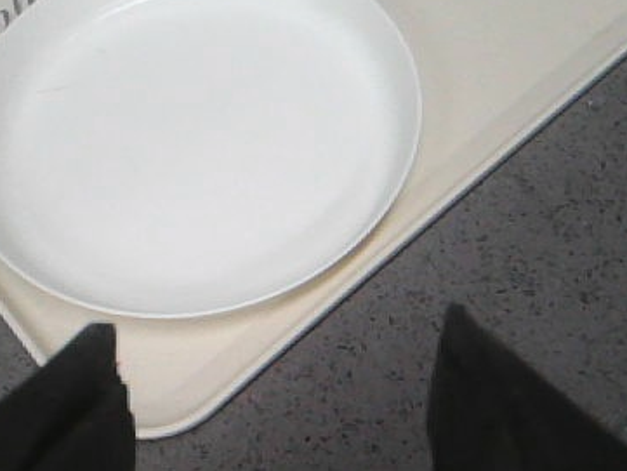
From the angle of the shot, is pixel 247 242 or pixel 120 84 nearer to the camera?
pixel 247 242

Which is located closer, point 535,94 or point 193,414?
point 193,414

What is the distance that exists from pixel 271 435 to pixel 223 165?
0.109 meters

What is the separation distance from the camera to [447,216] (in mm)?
330

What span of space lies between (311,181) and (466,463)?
232 millimetres

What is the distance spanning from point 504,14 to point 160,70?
15.4 cm

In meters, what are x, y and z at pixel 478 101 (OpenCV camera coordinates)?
(0.068, -0.056, 0.353)

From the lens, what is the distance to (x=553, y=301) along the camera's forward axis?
31.1 centimetres

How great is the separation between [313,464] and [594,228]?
13.7cm

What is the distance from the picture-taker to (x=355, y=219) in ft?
1.051

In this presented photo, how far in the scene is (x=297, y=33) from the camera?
37.1 cm

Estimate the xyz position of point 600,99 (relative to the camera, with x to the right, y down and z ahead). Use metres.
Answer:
(0.118, -0.056, 0.353)

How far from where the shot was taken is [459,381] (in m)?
0.111

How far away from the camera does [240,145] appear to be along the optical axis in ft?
1.131

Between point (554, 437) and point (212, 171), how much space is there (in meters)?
0.264

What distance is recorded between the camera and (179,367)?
302 millimetres

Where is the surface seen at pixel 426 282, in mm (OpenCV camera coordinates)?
(41, 17, 316)

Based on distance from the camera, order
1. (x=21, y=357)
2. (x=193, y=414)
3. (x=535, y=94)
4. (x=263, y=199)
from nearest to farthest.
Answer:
1. (x=193, y=414)
2. (x=21, y=357)
3. (x=263, y=199)
4. (x=535, y=94)

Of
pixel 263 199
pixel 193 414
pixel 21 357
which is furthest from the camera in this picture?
pixel 263 199

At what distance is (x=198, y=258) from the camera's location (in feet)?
1.051

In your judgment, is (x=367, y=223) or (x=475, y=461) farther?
(x=367, y=223)

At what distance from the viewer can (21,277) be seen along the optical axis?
0.992ft

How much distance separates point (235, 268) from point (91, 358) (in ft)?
0.704
